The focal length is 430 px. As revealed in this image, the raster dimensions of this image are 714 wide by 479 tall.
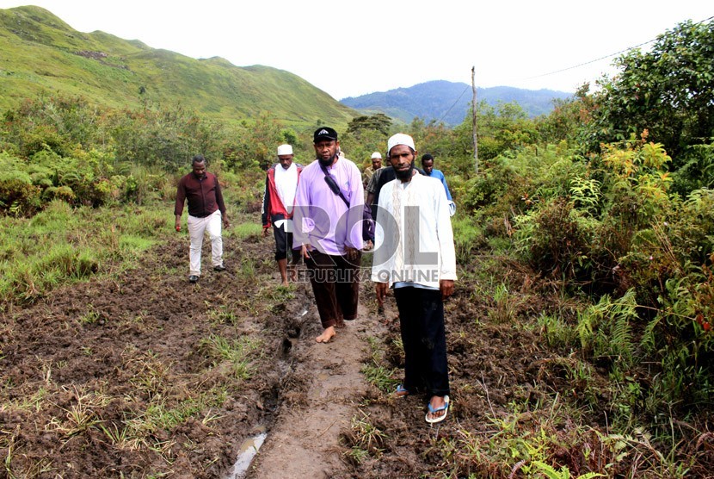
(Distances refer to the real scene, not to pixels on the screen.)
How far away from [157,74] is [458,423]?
295 feet

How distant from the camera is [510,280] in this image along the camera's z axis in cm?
519

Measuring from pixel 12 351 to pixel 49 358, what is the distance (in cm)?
47

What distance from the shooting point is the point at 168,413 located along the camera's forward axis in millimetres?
3328

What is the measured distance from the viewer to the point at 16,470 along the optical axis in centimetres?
262

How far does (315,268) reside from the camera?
4.40 meters

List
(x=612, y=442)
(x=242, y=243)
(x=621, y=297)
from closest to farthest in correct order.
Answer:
1. (x=612, y=442)
2. (x=621, y=297)
3. (x=242, y=243)

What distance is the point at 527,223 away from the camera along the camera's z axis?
5762mm

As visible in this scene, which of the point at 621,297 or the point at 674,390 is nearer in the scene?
the point at 674,390

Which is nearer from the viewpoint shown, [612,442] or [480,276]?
[612,442]

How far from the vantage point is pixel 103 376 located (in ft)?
12.7

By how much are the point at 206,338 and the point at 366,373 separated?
185 cm

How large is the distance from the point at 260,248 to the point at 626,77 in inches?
271

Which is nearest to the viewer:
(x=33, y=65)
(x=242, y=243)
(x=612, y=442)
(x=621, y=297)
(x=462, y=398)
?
(x=612, y=442)

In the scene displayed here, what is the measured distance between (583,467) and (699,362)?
147 centimetres

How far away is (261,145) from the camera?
797 inches

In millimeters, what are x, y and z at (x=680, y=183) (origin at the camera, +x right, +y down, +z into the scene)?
(3997, -685, 5270)

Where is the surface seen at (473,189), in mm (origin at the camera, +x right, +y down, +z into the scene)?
(2474, -1050, 9062)

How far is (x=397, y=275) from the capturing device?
10.2 feet

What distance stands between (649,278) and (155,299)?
5.56 metres

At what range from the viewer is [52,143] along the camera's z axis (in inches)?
413

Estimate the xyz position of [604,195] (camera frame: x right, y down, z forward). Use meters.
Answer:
(3.10, -0.55, 5.36)
